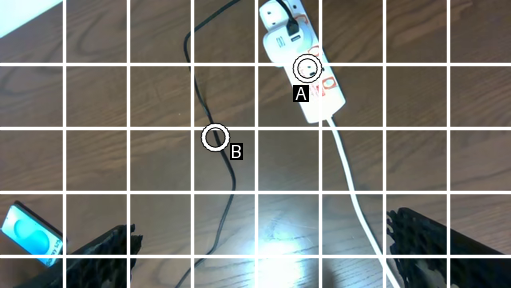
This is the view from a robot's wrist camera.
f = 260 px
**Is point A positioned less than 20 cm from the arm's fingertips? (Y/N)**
N

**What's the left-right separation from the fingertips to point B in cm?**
left: 6.7 cm

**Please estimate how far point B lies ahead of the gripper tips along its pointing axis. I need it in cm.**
34.5 cm

